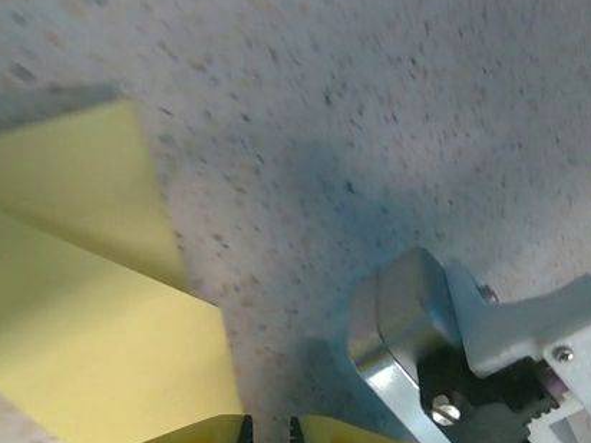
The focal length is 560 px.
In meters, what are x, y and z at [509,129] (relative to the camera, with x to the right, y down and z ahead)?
(0.099, -0.042, 0.265)

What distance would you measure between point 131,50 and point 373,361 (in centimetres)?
10.1

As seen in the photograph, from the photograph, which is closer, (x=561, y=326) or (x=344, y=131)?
(x=561, y=326)

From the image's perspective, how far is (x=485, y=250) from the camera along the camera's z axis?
257 mm

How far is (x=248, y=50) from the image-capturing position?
0.172m

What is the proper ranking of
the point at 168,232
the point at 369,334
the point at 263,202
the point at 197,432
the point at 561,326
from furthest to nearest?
the point at 263,202, the point at 168,232, the point at 369,334, the point at 561,326, the point at 197,432

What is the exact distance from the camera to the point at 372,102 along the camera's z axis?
207mm

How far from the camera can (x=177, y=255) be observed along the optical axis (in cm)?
15.9

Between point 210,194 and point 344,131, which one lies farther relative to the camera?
point 344,131

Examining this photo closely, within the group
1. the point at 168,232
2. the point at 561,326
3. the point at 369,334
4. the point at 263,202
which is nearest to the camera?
the point at 561,326

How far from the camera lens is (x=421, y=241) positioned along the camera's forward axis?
22.8 cm

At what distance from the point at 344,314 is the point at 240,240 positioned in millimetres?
54

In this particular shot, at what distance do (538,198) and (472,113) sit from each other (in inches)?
2.69

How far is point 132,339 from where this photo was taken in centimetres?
15.1

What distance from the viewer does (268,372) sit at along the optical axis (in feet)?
0.597

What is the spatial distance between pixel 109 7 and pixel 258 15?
0.048 meters

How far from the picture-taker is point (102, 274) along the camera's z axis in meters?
0.145

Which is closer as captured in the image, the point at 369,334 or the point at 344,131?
the point at 369,334

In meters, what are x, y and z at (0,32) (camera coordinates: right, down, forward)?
(-0.069, -0.044, 0.127)

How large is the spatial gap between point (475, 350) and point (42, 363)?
10.3 cm

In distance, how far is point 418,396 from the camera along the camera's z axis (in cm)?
12.1

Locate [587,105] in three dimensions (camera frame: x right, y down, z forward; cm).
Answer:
(15.8, -6.3, 31.3)

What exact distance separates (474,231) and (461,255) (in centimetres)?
1.4
